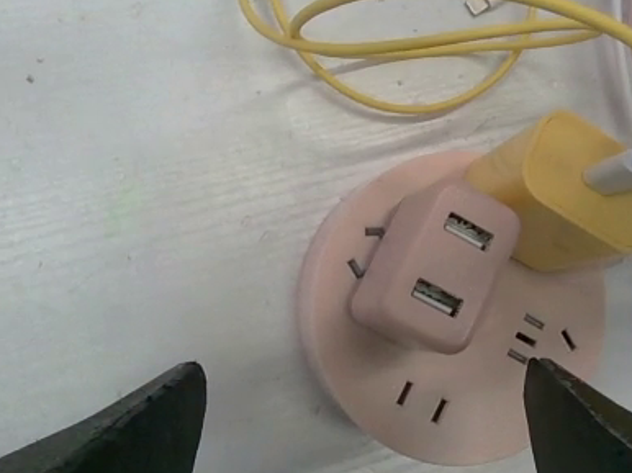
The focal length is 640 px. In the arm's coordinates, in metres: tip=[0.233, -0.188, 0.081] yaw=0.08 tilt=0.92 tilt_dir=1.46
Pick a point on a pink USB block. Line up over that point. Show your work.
Pink USB block: at (426, 285)
Where the gripper would land: (337, 356)
Gap right in the image ~ 0.015 m
Gap up in the image ~ 0.020 m
Image right, in the arm's axes = (cos(yaw), sin(yaw)) = (cos(0.08), sin(0.08)) = (0.997, 0.080)
Image up, in the arm's axes = (-sin(yaw), cos(yaw)) = (-0.080, 0.997)
Move = gap right * image right + gap up * image up = 0.015 * (0.997, 0.080) + 0.020 * (-0.080, 0.997) = (0.013, 0.021) m
New position = tip + move = (0.233, -0.188) + (0.013, 0.021) = (0.246, -0.167) m
Distance to move = sqrt(0.013**2 + 0.021**2) = 0.025 m
Lined up already (within 0.02 m)? 0.025 >= 0.02, so no
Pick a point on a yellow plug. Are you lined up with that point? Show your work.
Yellow plug: at (575, 226)
Where the gripper would land: (337, 356)
Gap right in the image ~ 0.054 m
Gap up in the image ~ 0.035 m
Image right, in the arm's axes = (cos(yaw), sin(yaw)) = (cos(0.08), sin(0.08)) = (0.997, 0.080)
Image up, in the arm's axes = (-sin(yaw), cos(yaw)) = (-0.080, 0.997)
Move = gap right * image right + gap up * image up = 0.054 * (0.997, 0.080) + 0.035 * (-0.080, 0.997) = (0.051, 0.039) m
New position = tip + move = (0.233, -0.188) + (0.051, 0.039) = (0.284, -0.149) m
Distance to move = sqrt(0.051**2 + 0.039**2) = 0.064 m
Lined up (within 0.02 m)? 0.064 >= 0.02, so no
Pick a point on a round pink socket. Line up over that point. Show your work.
Round pink socket: at (441, 408)
Where the gripper would land: (337, 356)
Gap right in the image ~ 0.033 m
Gap up in the image ~ -0.017 m
Image right, in the arm's axes = (cos(yaw), sin(yaw)) = (cos(0.08), sin(0.08)) = (0.997, 0.080)
Image up, in the arm's axes = (-sin(yaw), cos(yaw)) = (-0.080, 0.997)
Move = gap right * image right + gap up * image up = 0.033 * (0.997, 0.080) + (-0.017) * (-0.080, 0.997) = (0.034, -0.014) m
New position = tip + move = (0.233, -0.188) + (0.034, -0.014) = (0.267, -0.202) m
Distance to move = sqrt(0.034**2 + (-0.014)**2) = 0.037 m
Lined up already (within 0.02 m)? 0.037 >= 0.02, so no
